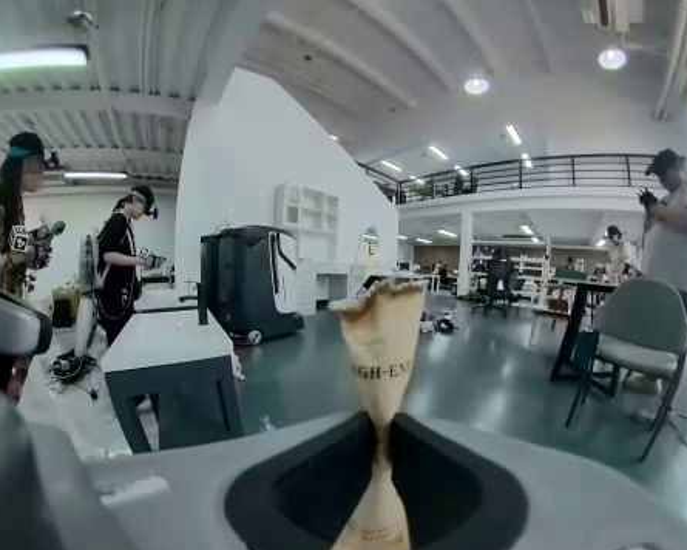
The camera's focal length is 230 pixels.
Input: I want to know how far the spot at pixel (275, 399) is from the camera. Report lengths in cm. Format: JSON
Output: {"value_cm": 119}
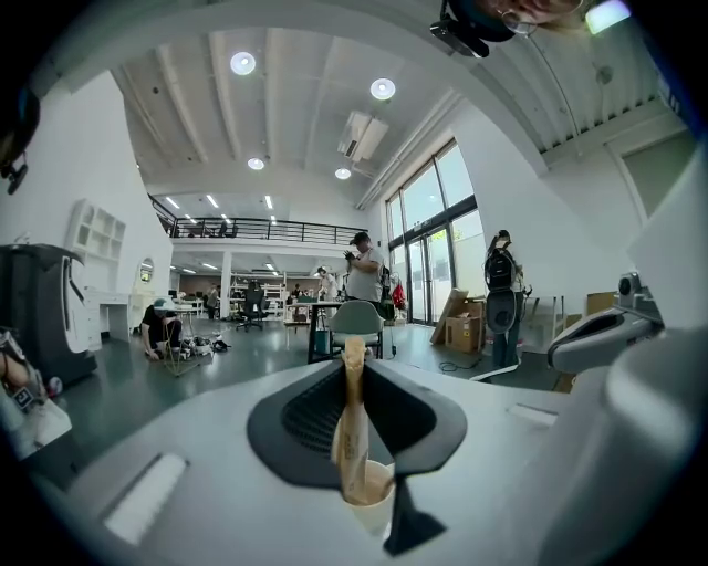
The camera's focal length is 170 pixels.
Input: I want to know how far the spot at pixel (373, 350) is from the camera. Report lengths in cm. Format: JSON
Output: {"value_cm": 225}
